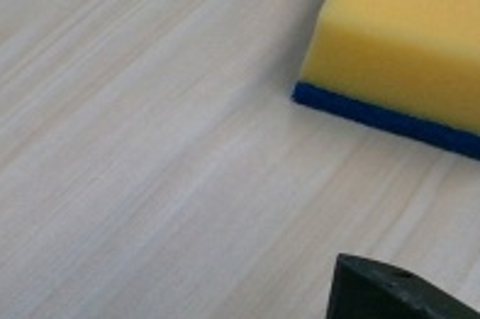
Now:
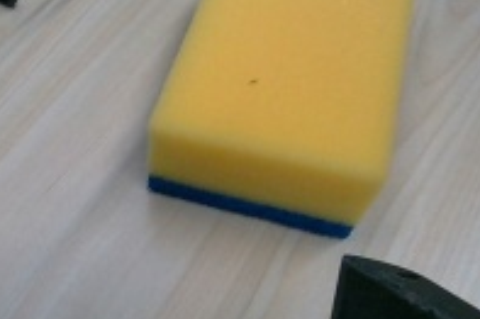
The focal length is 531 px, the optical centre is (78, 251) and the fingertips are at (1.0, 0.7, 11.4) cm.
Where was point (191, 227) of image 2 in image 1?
[334, 142]
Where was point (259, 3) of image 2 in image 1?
out of view
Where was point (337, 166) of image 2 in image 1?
out of view
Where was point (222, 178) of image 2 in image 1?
[384, 86]
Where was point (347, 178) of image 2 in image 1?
out of view
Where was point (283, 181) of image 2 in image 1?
[458, 88]
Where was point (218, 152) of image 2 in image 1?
[390, 50]
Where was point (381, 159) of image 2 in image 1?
out of view
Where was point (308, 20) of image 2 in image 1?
out of view
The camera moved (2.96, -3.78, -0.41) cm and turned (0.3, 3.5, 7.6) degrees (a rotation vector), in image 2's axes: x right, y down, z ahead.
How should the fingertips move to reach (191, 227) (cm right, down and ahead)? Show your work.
Match in image 1: (334, 142)
Lens distortion: small
Corrected for the turn = (334, 142) rotated by (-0.3, -3.5, -7.6) degrees = (279, 118)
Shift in y = 118 - 227 = -109 px
Pixels from centre = 118 - 251 = -133 px
Depth = (focal length * move down - pixels from centre * move ahead) / shift = (531 * (-3.78) - (-133) * (-0.41)) / (-109) = (-2007.18 - 54.53) / (-109) = -2061.71 / (-109) = 18.9 cm
Right of the camera = (x - centre x) * depth / focal length = (191 - 78) * 18.9 / 531 = 4.0 cm
Down from the camera = (y - centre y) * depth / focal length = (227 - 251) * 18.9 / 531 = -0.9 cm
Offset = (right, down, depth) - fingertips = (4.0, -0.9, 18.9) - (1.0, 0.7, 11.4) = (3.0, -1.6, 7.5) cm
Between the fingers? no
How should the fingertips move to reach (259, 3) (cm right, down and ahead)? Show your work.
Match in image 1: out of view, so can't triangulate
Depth by eye ≈ 18.2 cm
Right of the camera = (x - centre x) * depth / focal length = (259 - 78) * 18.2 / 531 = 6.2 cm
Down from the camera = (y - centre y) * depth / focal length = (3 - 251) * 18.2 / 531 = -8.5 cm
Offset = (right, down, depth) - fingertips = (6.2, -8.5, 18.2) - (1.0, 0.7, 11.4) = (5.2, -9.2, 6.8) cm
Between the fingers? no
